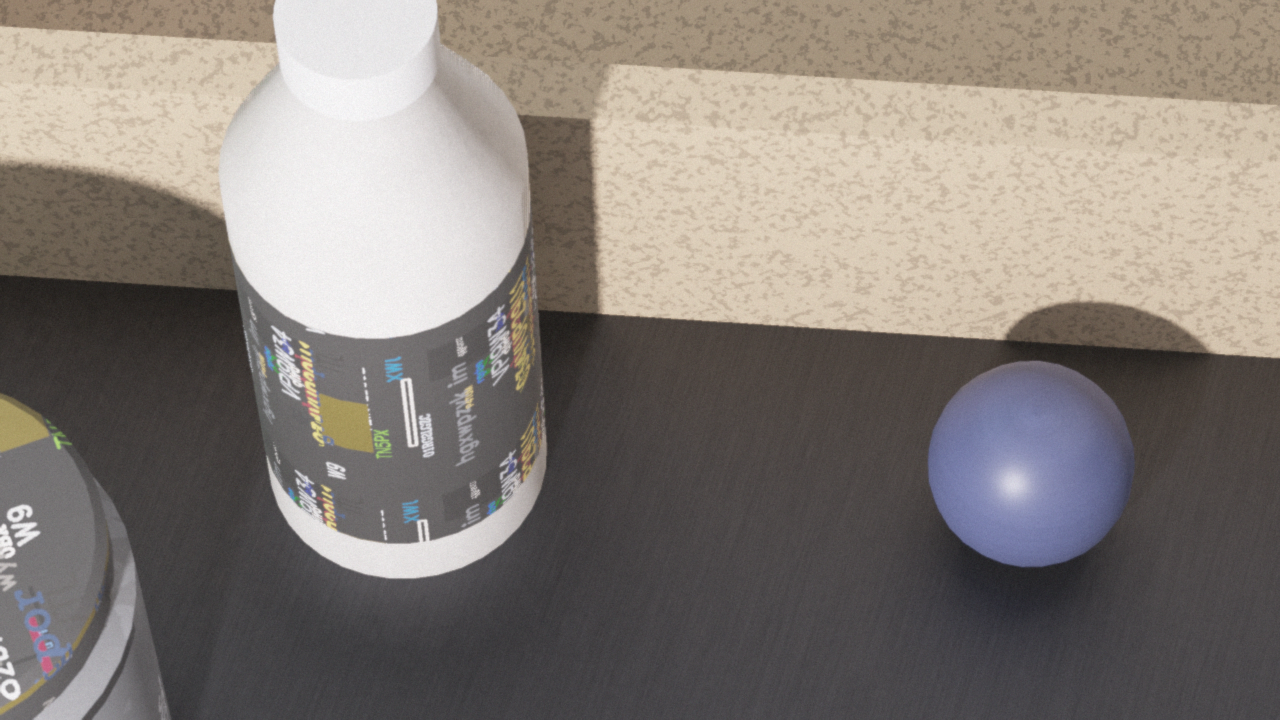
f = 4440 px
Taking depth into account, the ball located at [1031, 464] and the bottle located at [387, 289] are 146 mm apart.
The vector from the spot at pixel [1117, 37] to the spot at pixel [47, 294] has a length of 246 mm.
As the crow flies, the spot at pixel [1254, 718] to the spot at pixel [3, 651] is 265 mm.
